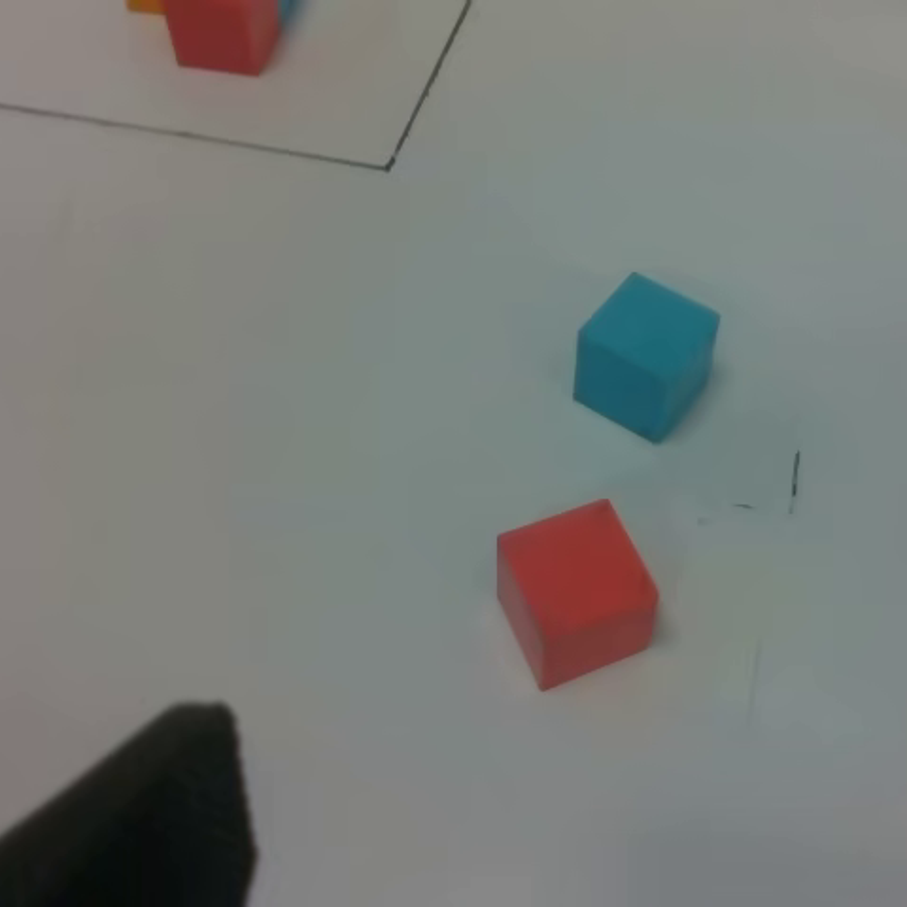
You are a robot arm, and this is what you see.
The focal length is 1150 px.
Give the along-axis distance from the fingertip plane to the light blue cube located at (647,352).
29.6 centimeters
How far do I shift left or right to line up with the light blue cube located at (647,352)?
Right 2.5 centimeters
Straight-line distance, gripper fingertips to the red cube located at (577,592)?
23.4 centimeters
